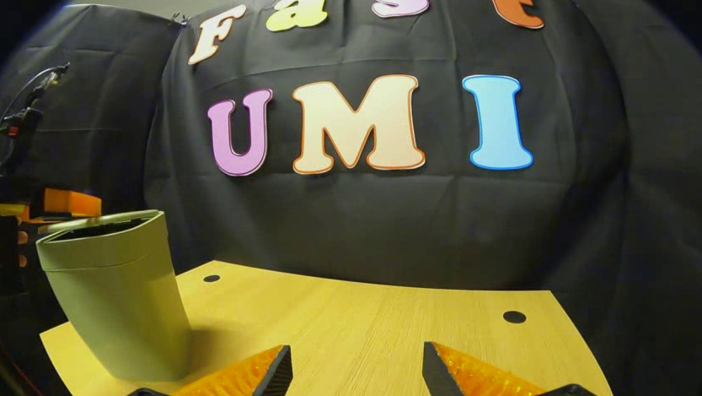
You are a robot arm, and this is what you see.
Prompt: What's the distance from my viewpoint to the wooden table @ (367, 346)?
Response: 42.8 centimeters.

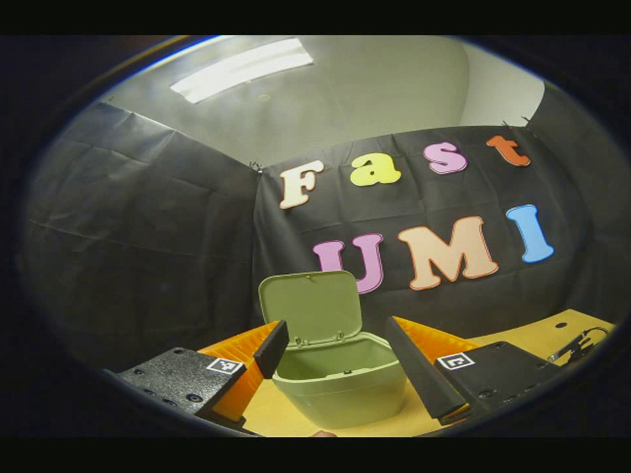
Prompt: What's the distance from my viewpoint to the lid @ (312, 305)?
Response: 38.1 centimeters.

